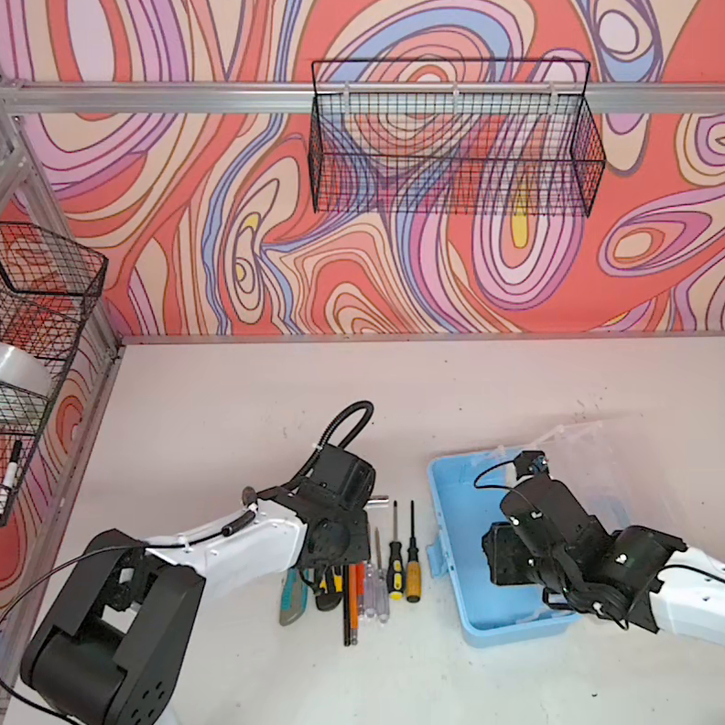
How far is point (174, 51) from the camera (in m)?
0.90
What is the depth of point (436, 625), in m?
0.90
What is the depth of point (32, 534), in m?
1.02
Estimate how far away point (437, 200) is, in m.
1.09
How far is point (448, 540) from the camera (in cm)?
89.5
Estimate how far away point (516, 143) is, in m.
1.01
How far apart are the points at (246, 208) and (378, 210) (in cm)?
21.2
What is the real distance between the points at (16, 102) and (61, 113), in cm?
5.9
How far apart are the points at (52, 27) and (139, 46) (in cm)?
10.7
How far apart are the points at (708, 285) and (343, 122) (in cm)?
69.9
